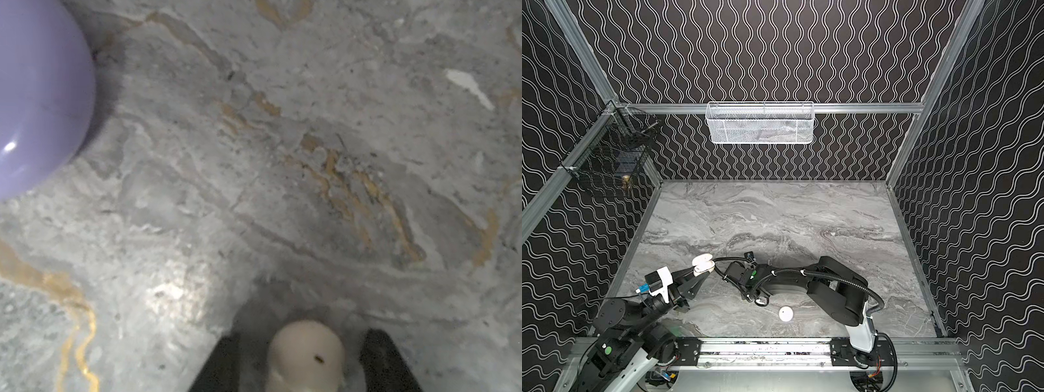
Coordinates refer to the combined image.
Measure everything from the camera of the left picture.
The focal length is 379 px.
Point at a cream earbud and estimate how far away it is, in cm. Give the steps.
Location: (304, 368)
Opposite edges: (265, 383), (340, 387)
Size in the image = sqrt((340 - 265)^2 + (387 - 383)^2) = 75 px
Real size ≈ 1.8 cm
Distance from the camera = focal length * real size / size in the image = 379 * 1.8 / 75 = 9.1 cm
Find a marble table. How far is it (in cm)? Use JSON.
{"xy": [309, 44], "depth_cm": 9.5}
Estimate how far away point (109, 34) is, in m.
0.096
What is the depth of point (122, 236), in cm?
9.7
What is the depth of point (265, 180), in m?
0.096
